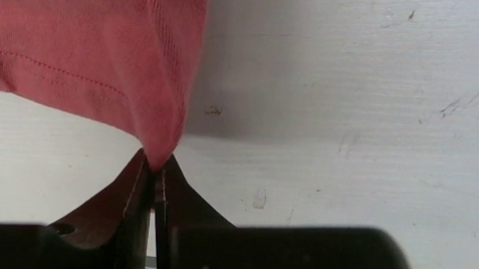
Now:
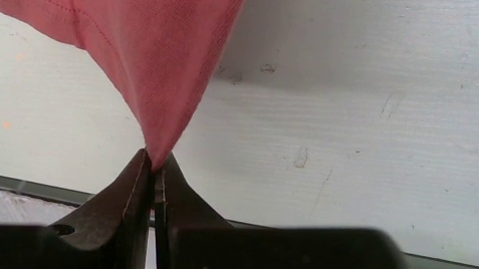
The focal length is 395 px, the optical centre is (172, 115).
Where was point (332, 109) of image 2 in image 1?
[287, 150]
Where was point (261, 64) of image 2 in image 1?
[205, 107]
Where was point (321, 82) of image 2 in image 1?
[272, 123]
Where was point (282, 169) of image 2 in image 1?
[241, 210]
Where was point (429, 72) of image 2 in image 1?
[384, 109]
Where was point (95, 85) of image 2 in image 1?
[30, 134]
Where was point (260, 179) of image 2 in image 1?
hidden
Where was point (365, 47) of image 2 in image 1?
[314, 85]
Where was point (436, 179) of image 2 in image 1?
[402, 213]
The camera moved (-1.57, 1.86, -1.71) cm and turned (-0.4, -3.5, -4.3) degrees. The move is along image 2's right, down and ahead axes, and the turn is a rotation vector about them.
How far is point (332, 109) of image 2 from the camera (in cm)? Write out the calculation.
In image 1: (287, 150)
Lens distortion: small
With the camera's turn undone = (287, 150) rotated by (0.4, 3.5, 4.3) degrees = (311, 157)
Shift in y = 157 − 109 = 48 px
Pixels from centre = 157 − 115 = 42 px
Depth = (focal length × move down − pixels from centre × move ahead) ÷ shift = (395 × 1.86 − 42 × (-1.71)) ÷ 48 = (734.7 − (-71.82)) ÷ 48 = 806.52 ÷ 48 = 16.8 cm
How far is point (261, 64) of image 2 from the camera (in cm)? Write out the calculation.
In image 1: (205, 107)
Lens distortion: small
With the camera's turn undone = (205, 107) rotated by (0.4, 3.5, 4.3) degrees = (230, 108)
Shift in y = 108 − 64 = 44 px
Pixels from centre = 108 − 115 = -7 px
Depth = (focal length × move down − pixels from centre × move ahead) ÷ shift = (395 × 1.86 − (-7) × (-1.71)) ÷ 44 = (734.7 − 11.97) ÷ 44 = 722.73 ÷ 44 = 16.4 cm
